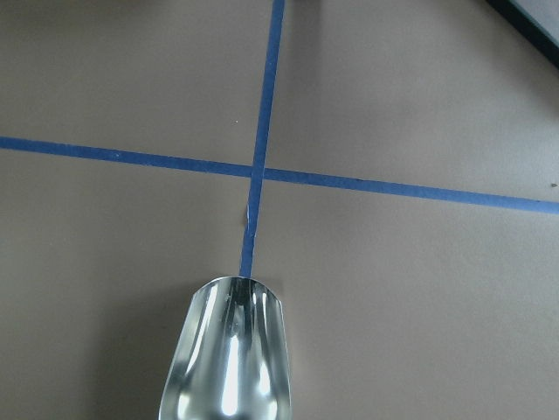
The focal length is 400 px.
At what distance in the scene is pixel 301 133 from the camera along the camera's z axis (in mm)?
345

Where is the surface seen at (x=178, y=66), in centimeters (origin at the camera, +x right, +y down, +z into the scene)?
(-8.7, -12.0, 34.3)

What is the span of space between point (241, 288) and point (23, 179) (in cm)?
20.3

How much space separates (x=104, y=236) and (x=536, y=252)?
0.369 m

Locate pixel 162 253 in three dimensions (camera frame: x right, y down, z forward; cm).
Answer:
(-9.9, 3.7, 33.8)

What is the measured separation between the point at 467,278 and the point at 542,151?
5.10 inches

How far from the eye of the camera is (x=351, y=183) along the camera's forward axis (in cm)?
34.5

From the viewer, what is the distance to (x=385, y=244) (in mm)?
345

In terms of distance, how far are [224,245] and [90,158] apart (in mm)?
133

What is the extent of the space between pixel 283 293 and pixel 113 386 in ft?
0.524

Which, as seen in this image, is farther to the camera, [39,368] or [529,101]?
[529,101]

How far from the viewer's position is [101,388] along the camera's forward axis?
0.333m

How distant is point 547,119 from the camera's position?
353 millimetres

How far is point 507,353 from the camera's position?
1.132ft

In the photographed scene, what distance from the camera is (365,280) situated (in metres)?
0.343

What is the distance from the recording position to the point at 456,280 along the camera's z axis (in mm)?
346

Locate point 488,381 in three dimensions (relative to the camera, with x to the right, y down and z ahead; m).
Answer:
(0.178, 0.148, 0.344)

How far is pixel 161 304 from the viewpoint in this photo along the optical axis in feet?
1.105

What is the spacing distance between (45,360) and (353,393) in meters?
0.257
